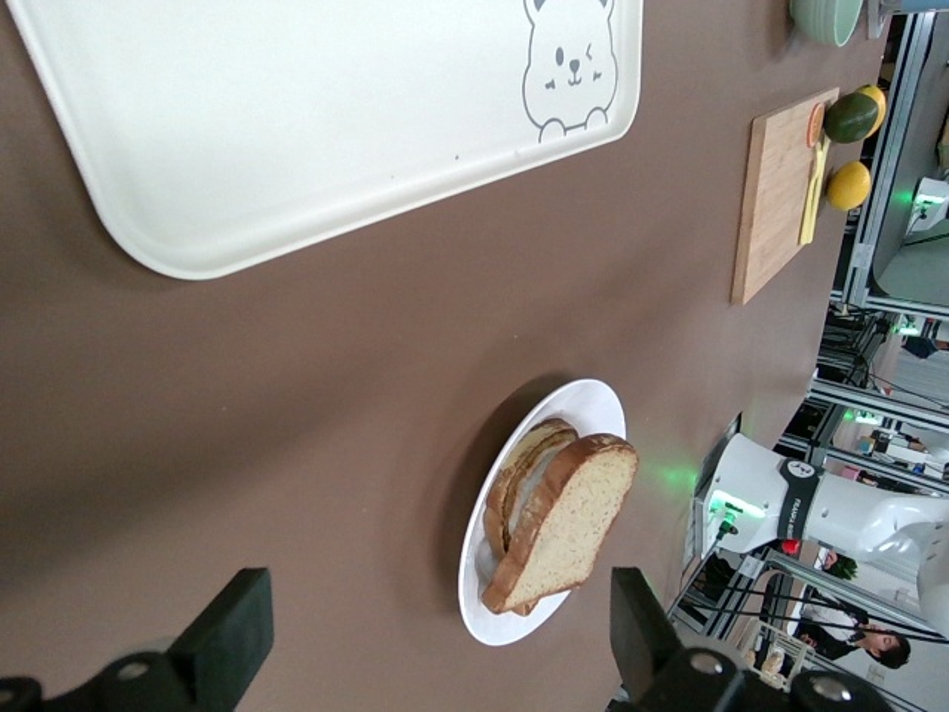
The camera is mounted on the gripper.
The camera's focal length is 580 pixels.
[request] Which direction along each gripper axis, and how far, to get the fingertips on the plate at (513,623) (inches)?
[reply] 1.5 right / 7.0 down / 11.5 forward
